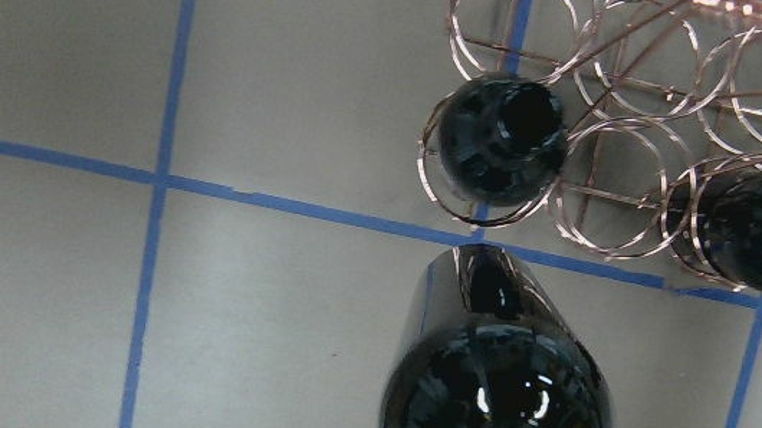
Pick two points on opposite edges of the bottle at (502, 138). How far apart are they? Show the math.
Real size ≈ 6.7 cm
Edge pixels: (502, 73), (502, 204)
Size in pixels = 204 − 73 = 131 px
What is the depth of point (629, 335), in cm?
53.9
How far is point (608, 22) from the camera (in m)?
0.505
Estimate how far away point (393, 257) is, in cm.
52.3
